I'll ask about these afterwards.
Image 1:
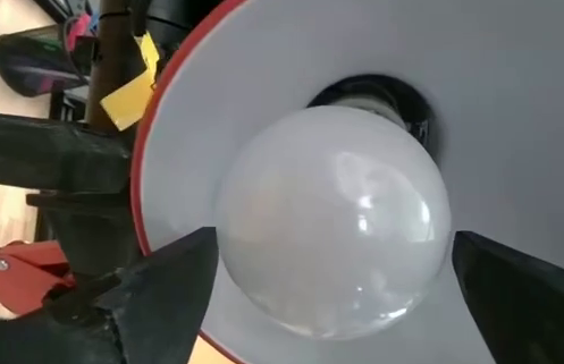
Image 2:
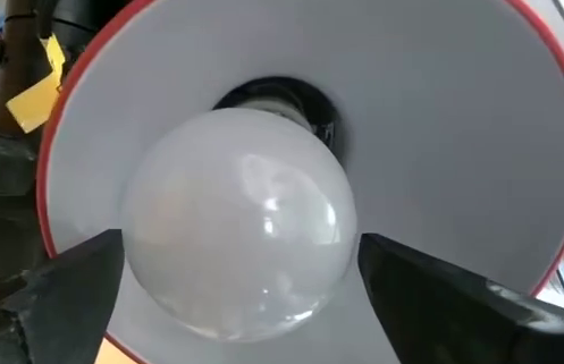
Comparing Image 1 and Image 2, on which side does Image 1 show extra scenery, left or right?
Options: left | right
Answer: left
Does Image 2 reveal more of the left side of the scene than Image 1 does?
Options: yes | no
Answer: no
